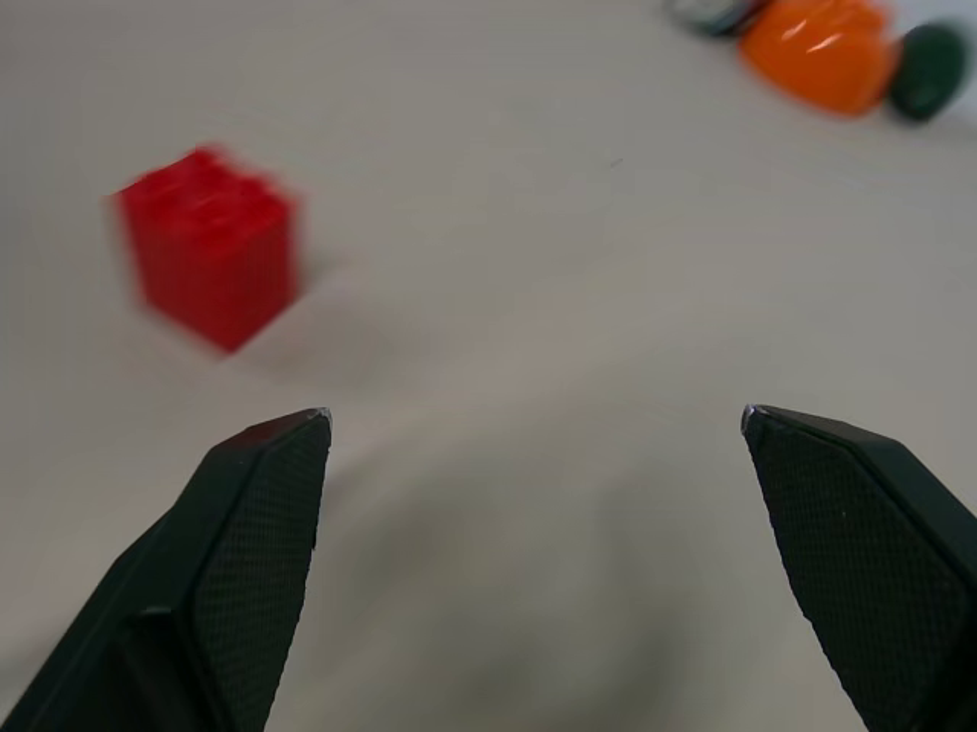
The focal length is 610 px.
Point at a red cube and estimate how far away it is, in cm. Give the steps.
Location: (208, 246)
Endpoints: (150, 172), (275, 316)
Apparent span = √((275 − 150)² + (316 − 172)²) = 191 px
Physical span ≈ 4.6 cm
Distance from the camera = focal length × physical span ÷ apparent span = 610 × 4.6 ÷ 191 = 14.7 cm
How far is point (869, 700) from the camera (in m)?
0.070
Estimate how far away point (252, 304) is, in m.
0.157
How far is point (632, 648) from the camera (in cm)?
12.3
